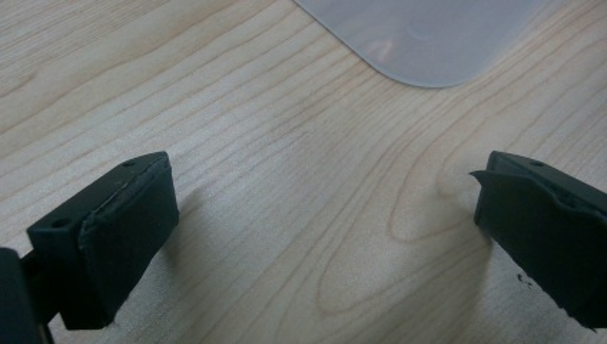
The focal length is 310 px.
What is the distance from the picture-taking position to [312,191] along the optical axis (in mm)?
101

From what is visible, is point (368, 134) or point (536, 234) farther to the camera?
point (368, 134)

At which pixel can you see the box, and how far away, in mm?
[423,36], 125 mm

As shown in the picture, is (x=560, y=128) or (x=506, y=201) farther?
(x=560, y=128)

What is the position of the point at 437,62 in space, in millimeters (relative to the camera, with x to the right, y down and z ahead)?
(52, -43, 121)

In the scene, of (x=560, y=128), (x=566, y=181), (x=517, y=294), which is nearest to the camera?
(x=566, y=181)

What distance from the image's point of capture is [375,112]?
0.370 feet

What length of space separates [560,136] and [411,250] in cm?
7.1

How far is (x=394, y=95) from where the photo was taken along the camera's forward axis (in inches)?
4.55

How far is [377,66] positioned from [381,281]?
78 mm

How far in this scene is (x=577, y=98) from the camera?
117 mm

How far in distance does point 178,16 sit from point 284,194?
0.090m

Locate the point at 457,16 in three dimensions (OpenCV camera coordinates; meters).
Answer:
(0.065, -0.066, 0.130)

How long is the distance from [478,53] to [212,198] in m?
0.116

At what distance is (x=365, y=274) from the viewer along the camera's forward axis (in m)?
0.092

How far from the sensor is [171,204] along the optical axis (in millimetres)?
85

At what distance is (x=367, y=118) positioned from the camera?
0.367ft

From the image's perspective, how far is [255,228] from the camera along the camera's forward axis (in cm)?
9.7
